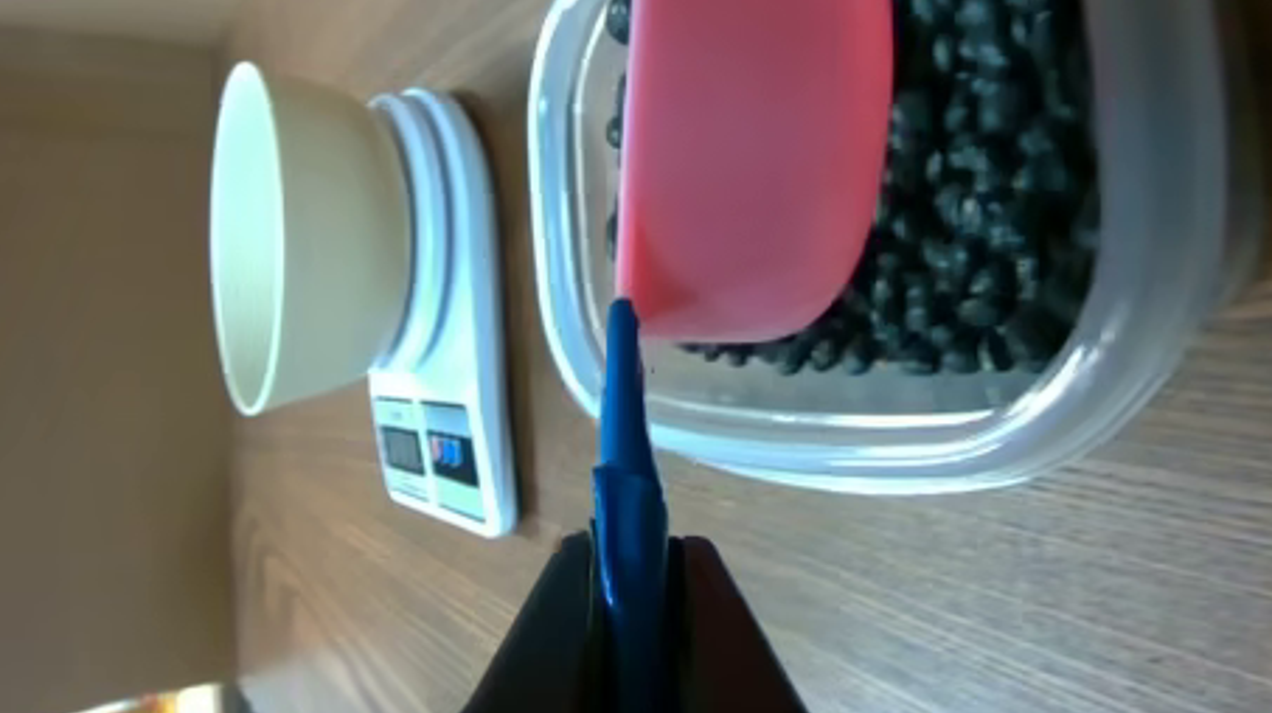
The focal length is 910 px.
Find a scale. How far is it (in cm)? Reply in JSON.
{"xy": [436, 374], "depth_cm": 44.4}
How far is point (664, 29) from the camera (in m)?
0.125
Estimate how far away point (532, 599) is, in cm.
7.7
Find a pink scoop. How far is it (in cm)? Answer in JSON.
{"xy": [759, 51], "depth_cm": 12.7}
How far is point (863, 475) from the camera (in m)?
0.151
